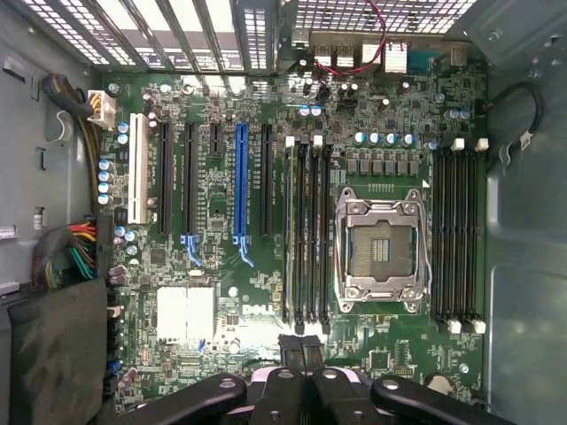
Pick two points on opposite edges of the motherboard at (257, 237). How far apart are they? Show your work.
Real size: about 30.2 cm
Edges: (114, 242), (483, 231)
Apparent size = sqrt((483 - 114)^2 + (242 - 231)^2) = 369 px
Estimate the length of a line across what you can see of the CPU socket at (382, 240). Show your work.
Real size: about 8.3 cm
Edges: (382, 200), (382, 301)
Apparent size = 301 - 200 = 101 px
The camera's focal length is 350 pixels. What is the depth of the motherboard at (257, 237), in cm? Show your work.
Depth = focal length * real size / apparent size = 350 * 30.2 / 369 = 28.6 cm
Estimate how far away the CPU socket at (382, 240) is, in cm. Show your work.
Depth = focal length * real size / apparent size = 350 * 8.3 / 101 = 28.8 cm
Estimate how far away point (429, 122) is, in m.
0.294
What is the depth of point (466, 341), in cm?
29.4
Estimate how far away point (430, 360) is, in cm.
29.3
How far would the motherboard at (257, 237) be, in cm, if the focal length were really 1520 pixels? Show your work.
Depth = focal length * real size / apparent size = 1520 * 30.2 / 369 = 124.4 cm
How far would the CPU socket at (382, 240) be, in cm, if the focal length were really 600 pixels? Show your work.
Depth = focal length * real size / apparent size = 600 * 8.3 / 101 = 49.3 cm
